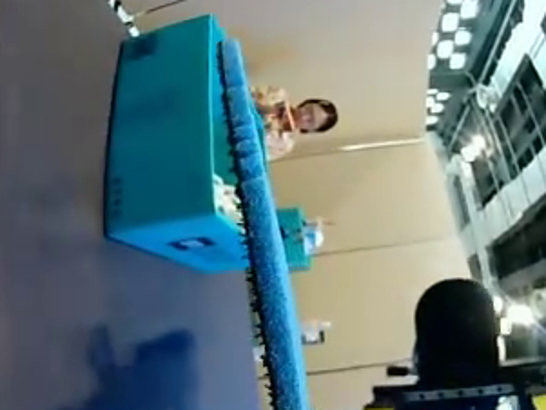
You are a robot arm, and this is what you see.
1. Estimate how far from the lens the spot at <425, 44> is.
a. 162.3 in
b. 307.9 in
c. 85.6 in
c.
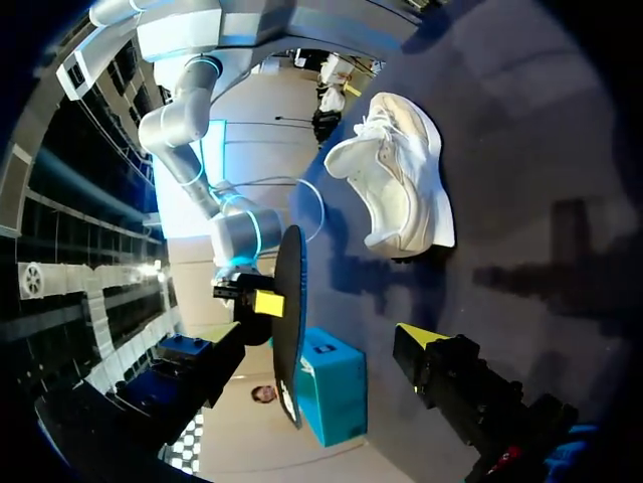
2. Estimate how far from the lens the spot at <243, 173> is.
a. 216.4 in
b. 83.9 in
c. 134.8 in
b.
